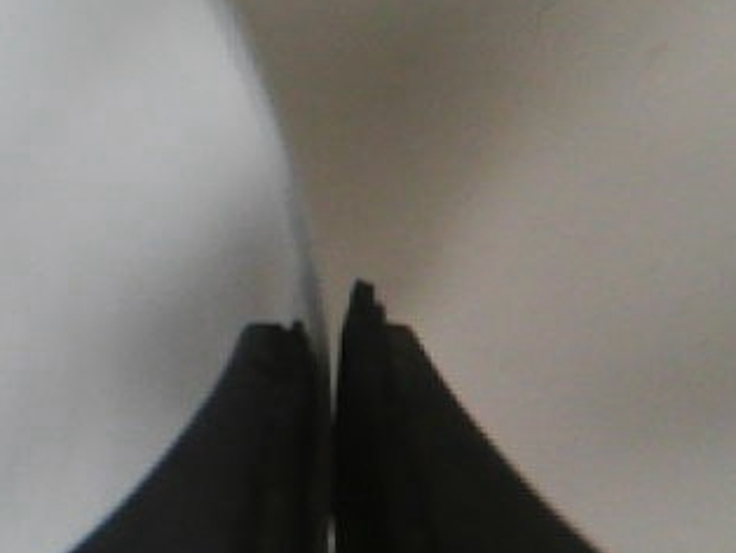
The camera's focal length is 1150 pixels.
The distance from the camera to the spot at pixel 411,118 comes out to 23.5 cm.
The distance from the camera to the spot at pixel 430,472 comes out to 9.0 cm.
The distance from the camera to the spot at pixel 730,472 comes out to 22.6 cm.
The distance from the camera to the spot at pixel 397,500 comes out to 8.7 cm.
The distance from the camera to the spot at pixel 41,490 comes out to 16.7 cm.
